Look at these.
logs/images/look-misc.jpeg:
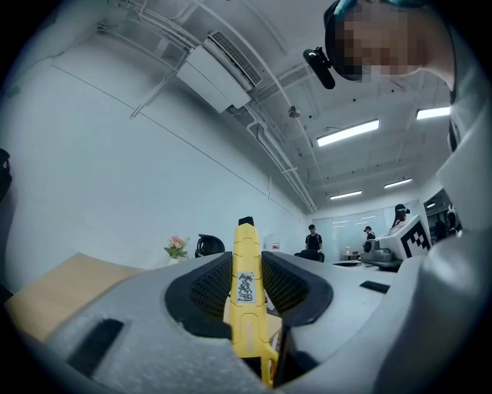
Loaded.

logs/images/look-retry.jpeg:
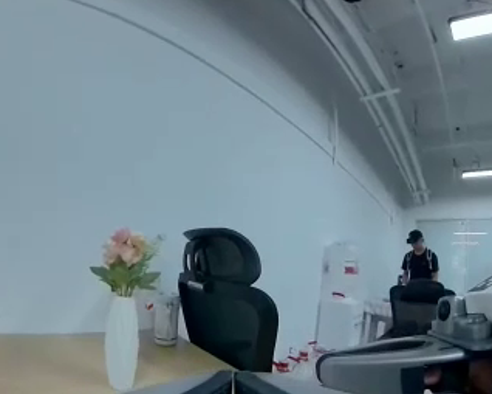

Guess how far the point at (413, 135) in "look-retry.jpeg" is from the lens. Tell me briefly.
Depth: 3.52 m.

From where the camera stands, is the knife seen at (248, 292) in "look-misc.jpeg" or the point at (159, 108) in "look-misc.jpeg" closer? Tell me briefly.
Closer: the knife seen at (248, 292) in "look-misc.jpeg"

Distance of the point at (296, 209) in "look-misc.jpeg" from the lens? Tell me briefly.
It's 4.04 m away.

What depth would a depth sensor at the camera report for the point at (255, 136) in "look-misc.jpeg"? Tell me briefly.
1.83 m.

